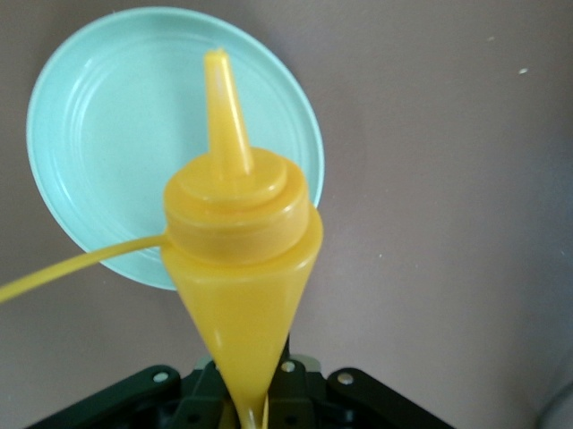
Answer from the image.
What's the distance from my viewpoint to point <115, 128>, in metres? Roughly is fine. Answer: Approx. 0.24 metres
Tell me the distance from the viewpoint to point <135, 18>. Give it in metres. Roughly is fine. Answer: Approx. 0.20 metres
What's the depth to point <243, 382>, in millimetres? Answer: Approx. 110 millimetres
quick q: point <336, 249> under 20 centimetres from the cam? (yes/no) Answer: No
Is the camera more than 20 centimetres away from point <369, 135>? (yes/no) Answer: Yes
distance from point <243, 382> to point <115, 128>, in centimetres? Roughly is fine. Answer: Approx. 21 centimetres
